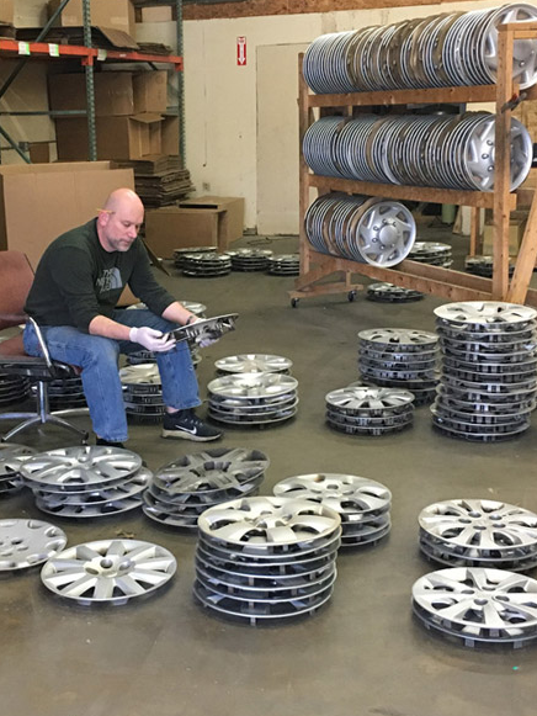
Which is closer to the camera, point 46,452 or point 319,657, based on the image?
point 319,657

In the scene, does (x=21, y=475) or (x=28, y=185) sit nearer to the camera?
(x=21, y=475)

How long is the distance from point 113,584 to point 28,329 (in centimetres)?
188

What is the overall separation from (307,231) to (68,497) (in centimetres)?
489

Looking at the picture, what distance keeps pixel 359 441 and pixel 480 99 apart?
100 inches

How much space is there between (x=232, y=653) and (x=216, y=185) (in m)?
11.0

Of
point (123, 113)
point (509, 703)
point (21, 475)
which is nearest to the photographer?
point (509, 703)

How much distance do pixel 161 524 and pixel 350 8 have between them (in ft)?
32.4

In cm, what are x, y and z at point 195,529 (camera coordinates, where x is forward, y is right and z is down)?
(406, -32, 75)

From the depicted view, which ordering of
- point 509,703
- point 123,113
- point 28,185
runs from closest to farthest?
point 509,703
point 28,185
point 123,113

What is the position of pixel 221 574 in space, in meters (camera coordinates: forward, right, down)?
(3.39, -0.17, 0.79)

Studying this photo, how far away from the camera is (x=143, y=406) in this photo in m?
5.56

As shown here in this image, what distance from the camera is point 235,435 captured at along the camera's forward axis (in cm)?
528

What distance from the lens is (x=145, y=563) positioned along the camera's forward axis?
11.9 feet

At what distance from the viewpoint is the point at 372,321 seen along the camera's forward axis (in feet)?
26.2

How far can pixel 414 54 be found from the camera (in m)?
6.64

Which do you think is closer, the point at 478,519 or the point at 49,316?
the point at 478,519

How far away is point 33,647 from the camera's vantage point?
10.4ft

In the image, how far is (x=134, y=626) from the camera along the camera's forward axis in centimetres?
331

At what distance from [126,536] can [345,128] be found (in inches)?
189

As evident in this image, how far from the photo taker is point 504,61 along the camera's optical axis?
5838mm

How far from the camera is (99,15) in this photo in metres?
11.2

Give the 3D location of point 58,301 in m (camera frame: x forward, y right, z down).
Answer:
(4.95, -1.12, -0.30)
